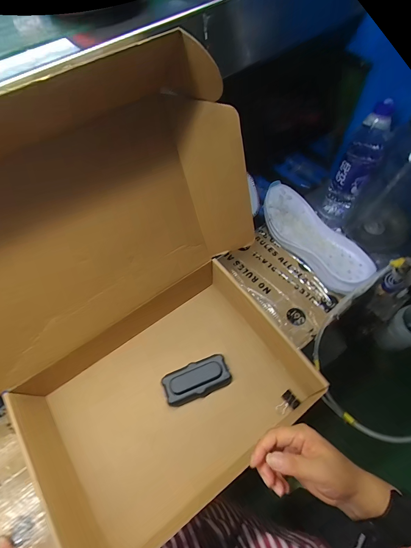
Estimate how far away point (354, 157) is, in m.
0.535
